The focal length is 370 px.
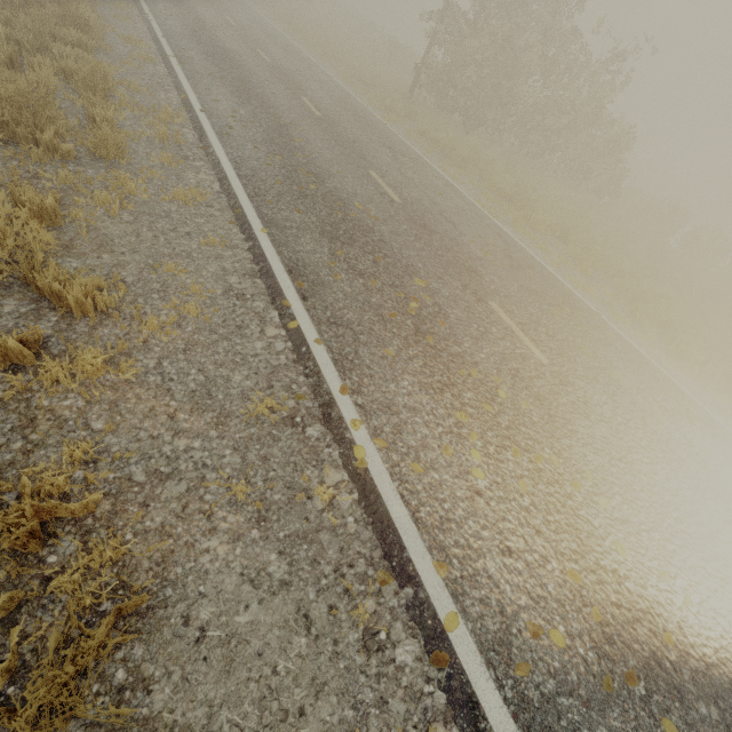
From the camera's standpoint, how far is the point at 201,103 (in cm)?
855

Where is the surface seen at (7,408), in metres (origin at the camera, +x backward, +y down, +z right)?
(-2.95, 0.35, -2.89)

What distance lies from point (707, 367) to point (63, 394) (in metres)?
11.8

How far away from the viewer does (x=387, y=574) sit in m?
3.02

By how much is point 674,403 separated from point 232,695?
7822 millimetres

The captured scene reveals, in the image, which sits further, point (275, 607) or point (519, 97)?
point (519, 97)

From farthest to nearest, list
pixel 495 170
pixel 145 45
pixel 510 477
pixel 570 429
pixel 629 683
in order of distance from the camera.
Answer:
pixel 495 170, pixel 145 45, pixel 570 429, pixel 510 477, pixel 629 683

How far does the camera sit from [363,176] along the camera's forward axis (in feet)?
28.5

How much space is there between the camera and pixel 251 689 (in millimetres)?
2346

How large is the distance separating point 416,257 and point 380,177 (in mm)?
3548

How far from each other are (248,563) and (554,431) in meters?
3.91

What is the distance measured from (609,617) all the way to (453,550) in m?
1.53

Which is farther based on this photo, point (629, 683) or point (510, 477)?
point (510, 477)

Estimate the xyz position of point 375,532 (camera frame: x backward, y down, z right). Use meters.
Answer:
(-3.26, 1.48, 0.09)

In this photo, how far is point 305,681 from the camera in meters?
2.46

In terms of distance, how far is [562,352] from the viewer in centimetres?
625

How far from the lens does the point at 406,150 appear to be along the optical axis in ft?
39.7

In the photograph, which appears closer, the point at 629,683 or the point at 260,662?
the point at 260,662

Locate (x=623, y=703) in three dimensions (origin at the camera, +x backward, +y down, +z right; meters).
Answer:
(-2.86, 2.64, 2.01)

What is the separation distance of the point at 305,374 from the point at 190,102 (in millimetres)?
8178

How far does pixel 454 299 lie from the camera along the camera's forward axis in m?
6.20

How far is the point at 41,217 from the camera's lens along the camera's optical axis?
4.36 metres

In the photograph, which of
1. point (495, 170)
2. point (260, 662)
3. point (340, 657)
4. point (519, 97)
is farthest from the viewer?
point (519, 97)
